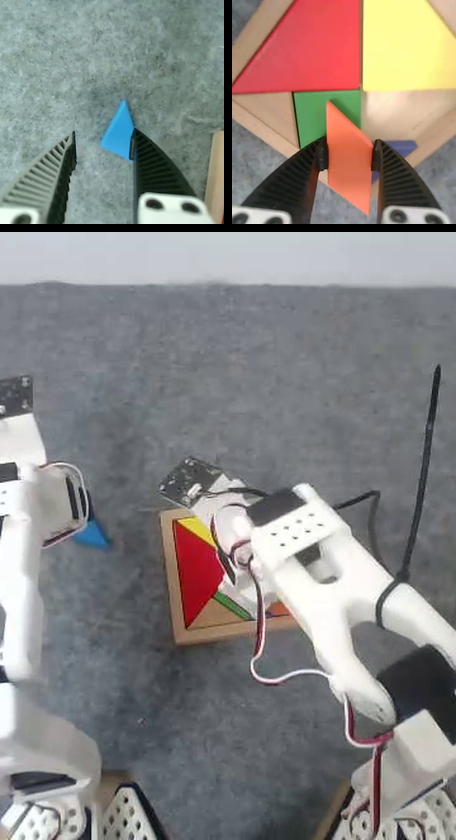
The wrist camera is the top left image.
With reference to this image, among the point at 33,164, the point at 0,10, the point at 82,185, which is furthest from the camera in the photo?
the point at 82,185

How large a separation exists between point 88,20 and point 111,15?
0.015 meters

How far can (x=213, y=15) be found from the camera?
0.459 feet

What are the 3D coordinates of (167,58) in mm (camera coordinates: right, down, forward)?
(35, -35, 140)

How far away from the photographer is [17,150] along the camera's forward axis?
0.134m

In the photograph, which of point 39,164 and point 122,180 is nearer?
point 39,164

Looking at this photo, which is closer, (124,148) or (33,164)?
(33,164)

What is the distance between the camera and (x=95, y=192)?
0.481 feet

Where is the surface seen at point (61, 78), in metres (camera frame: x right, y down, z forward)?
(-0.032, -0.021, 0.132)

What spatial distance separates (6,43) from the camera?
0.408 ft

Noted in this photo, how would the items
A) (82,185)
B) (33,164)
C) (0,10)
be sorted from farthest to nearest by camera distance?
(82,185), (0,10), (33,164)

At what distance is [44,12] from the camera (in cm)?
12.5

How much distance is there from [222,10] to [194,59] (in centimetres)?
3.5

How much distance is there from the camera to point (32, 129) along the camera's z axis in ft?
0.438

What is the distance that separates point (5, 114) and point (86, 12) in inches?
3.21

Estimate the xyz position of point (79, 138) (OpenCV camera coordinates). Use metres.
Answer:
(-0.022, 0.018, 0.139)

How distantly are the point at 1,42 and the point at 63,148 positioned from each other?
0.075 metres

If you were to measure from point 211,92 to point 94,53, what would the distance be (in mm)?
81

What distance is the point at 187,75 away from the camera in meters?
0.143

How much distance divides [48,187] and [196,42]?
0.123 metres

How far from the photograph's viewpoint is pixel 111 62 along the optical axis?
0.135 metres

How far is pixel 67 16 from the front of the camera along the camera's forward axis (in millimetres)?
127

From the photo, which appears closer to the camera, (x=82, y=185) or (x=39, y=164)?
(x=39, y=164)
